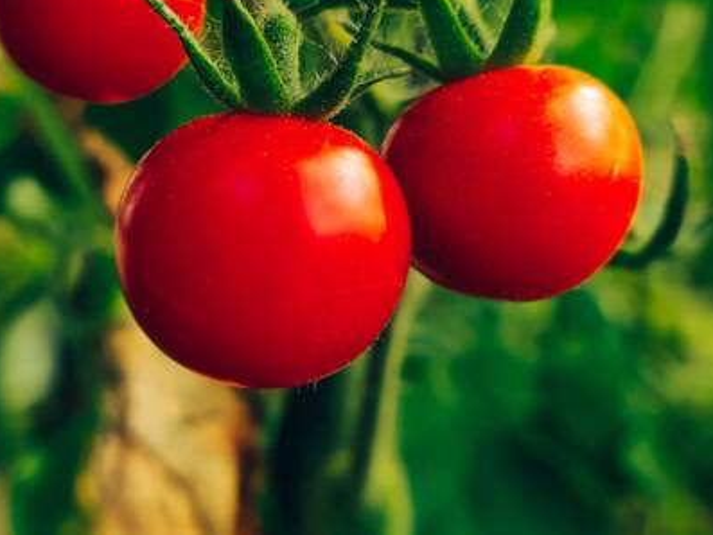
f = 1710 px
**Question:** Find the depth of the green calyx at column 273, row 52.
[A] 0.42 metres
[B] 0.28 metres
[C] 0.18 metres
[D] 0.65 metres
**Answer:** [C]

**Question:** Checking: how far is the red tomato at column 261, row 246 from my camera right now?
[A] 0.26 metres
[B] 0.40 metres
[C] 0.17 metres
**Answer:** [C]

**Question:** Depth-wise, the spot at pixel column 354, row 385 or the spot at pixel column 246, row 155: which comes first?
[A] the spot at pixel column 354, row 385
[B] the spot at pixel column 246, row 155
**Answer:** [B]

